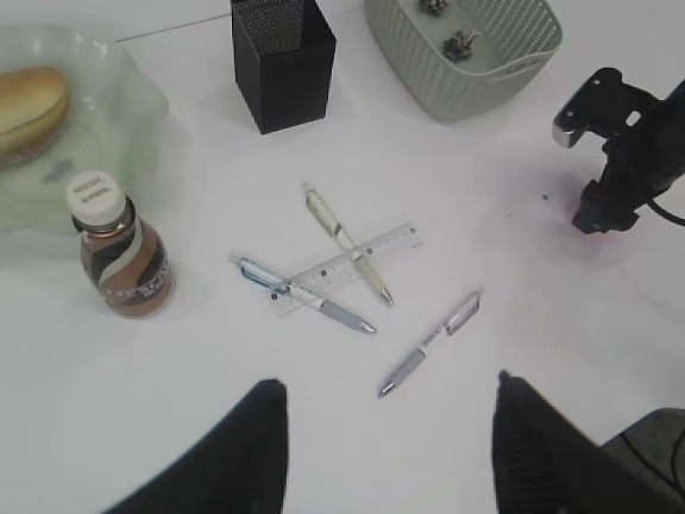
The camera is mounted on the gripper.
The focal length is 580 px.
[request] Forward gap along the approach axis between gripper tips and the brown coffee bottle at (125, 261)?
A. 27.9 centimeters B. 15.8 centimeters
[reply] A
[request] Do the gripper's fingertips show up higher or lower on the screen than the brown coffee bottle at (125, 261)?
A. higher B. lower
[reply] B
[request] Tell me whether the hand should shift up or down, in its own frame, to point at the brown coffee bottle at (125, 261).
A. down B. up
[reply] A
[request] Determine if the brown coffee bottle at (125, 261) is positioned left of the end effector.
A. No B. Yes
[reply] B
